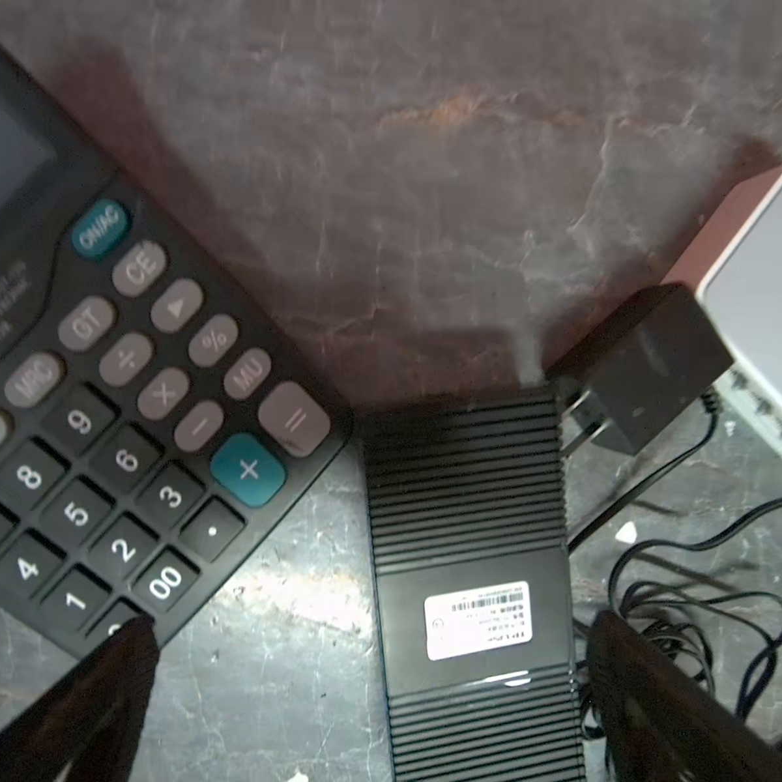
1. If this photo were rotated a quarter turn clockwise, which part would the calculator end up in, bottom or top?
top
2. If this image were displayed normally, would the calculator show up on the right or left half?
left
